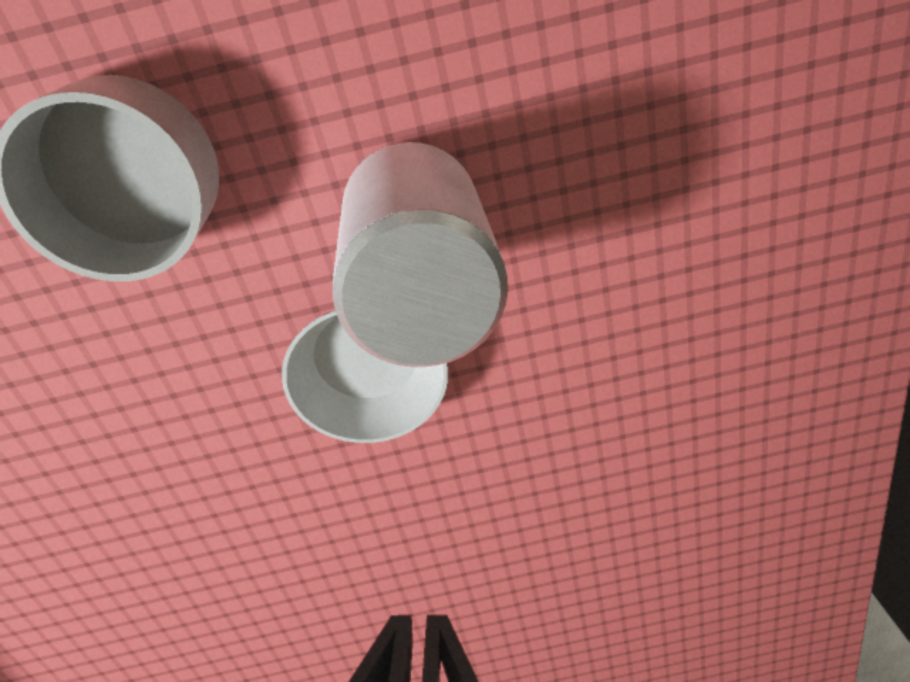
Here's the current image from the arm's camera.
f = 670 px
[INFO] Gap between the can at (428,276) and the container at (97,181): 6.5 centimetres
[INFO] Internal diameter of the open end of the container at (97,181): 8.2 centimetres
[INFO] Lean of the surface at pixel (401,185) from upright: 0 deg
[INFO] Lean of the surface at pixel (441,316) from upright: 90 deg
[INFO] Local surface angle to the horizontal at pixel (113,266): 89 deg
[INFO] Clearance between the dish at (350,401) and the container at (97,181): 7.3 centimetres
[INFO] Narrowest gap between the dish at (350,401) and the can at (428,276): 1.3 centimetres
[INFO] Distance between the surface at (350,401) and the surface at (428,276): 17.5 centimetres
